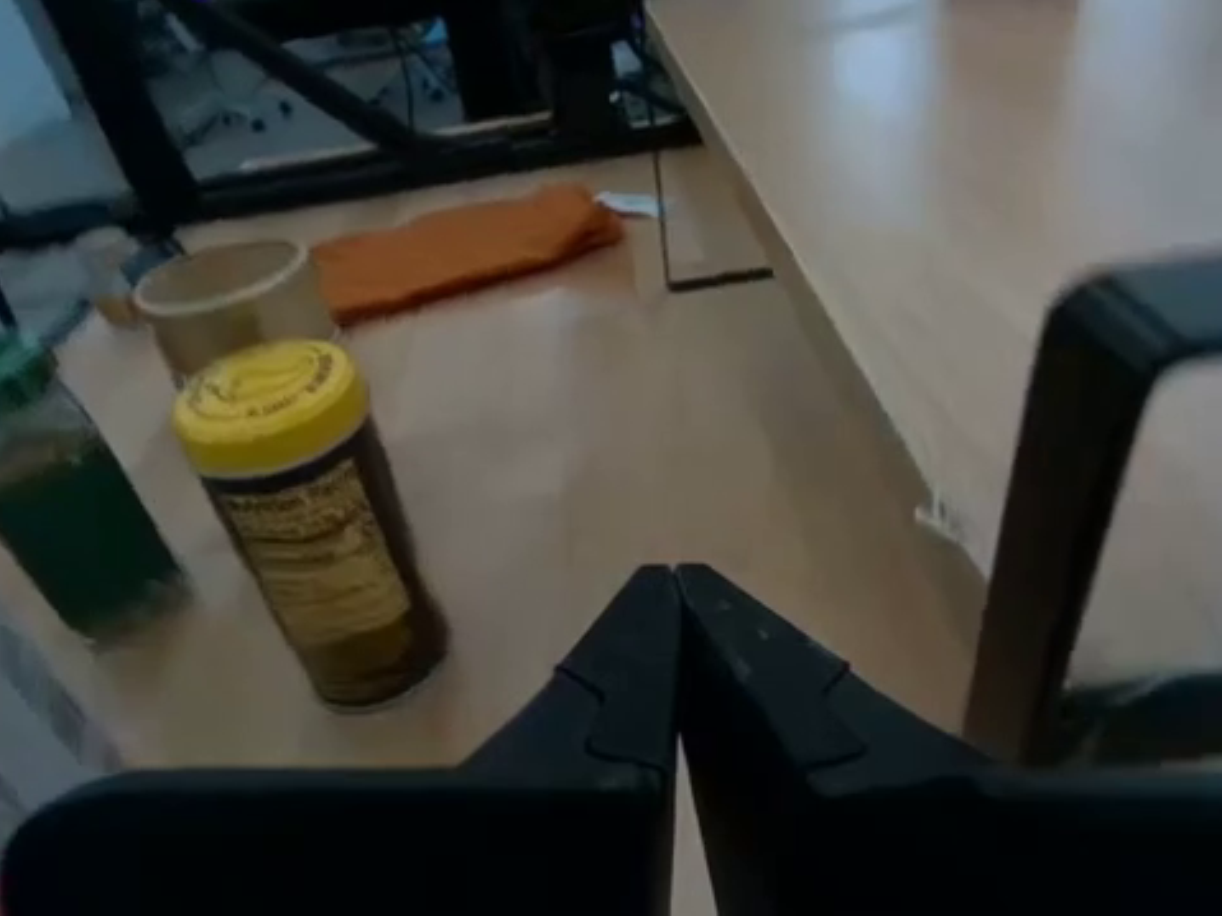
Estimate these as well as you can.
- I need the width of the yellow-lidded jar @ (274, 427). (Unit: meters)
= 0.045
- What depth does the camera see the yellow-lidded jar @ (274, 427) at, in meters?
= 0.203
